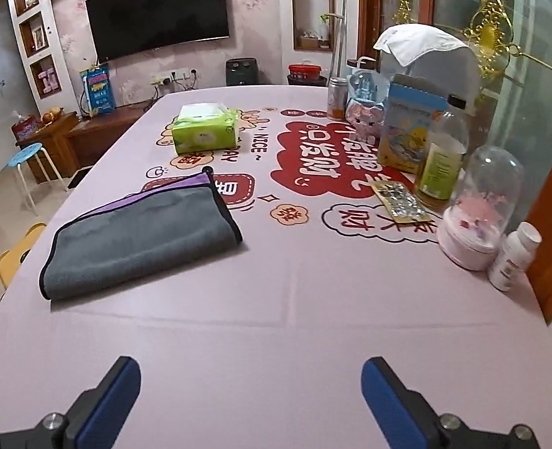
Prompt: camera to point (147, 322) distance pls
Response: About 0.312 m.

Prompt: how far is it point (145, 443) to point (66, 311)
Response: About 0.220 m.

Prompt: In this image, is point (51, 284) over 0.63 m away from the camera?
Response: No.

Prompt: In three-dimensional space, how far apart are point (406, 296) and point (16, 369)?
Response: About 0.530 m.

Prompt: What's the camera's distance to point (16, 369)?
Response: About 0.242 m.

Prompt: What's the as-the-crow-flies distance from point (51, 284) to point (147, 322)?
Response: About 0.161 m.

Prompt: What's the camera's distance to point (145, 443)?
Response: About 0.206 m.

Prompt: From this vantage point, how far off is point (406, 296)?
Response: About 0.344 m.

